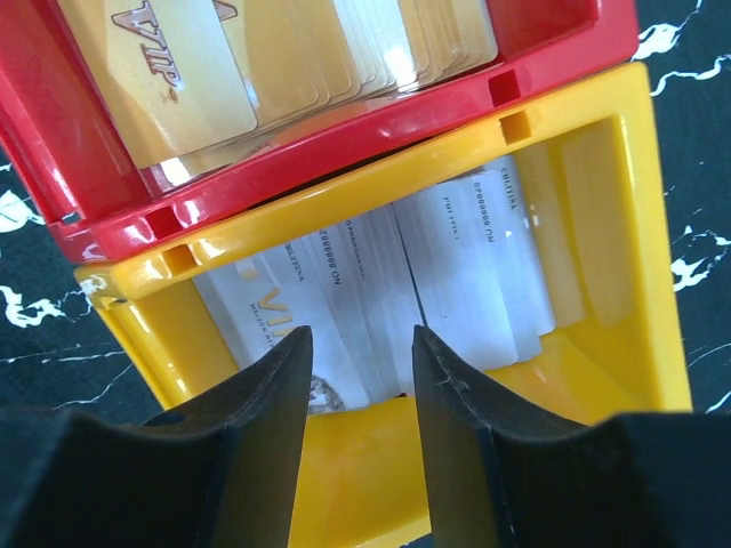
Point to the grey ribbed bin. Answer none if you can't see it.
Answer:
none
From this vantage point, how far off is the surface at (x=628, y=365)? (Unit: centimeters)
Answer:
15.0 cm
Is the yellow bin @ (x=640, y=284) set back farther from the camera than the surface at (x=248, y=127)? Answer none if you can't see it.
Answer:
no
